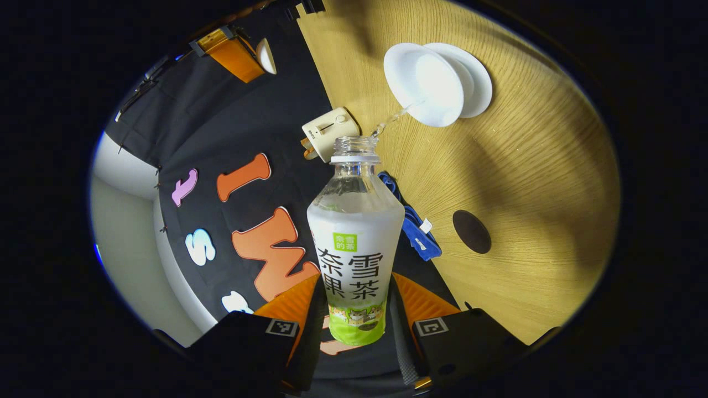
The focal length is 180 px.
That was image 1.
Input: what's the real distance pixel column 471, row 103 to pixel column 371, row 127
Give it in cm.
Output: 37
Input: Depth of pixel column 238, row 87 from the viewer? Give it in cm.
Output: 51
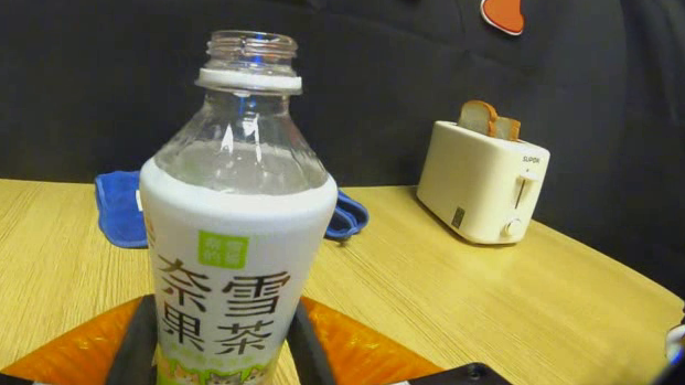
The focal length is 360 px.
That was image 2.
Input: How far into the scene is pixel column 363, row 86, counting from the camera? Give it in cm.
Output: 52
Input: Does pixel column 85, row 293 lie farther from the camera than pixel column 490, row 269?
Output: no
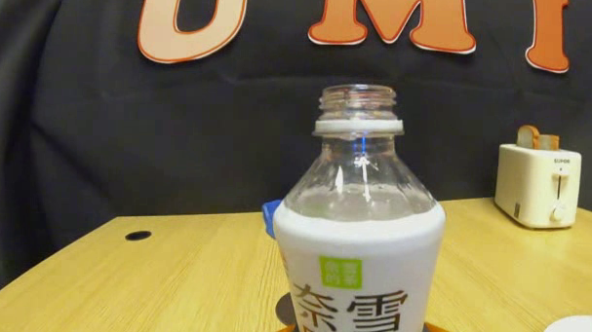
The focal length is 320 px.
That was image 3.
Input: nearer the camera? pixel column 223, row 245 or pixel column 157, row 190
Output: pixel column 223, row 245
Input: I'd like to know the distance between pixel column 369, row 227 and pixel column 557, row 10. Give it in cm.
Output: 90
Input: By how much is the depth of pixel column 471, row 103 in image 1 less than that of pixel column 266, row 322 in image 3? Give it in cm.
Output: 16
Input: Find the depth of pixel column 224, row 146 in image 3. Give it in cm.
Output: 64
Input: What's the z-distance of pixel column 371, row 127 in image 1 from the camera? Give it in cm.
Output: 43
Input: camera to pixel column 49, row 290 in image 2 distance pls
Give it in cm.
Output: 20
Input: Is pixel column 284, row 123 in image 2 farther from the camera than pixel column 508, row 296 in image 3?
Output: no
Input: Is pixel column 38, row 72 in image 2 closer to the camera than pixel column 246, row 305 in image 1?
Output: yes
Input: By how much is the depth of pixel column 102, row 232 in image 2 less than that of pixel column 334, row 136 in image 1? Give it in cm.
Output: 21
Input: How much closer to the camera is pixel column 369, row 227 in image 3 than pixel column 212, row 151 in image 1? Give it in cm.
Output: 53
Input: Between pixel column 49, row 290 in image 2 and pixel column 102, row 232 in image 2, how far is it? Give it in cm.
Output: 12
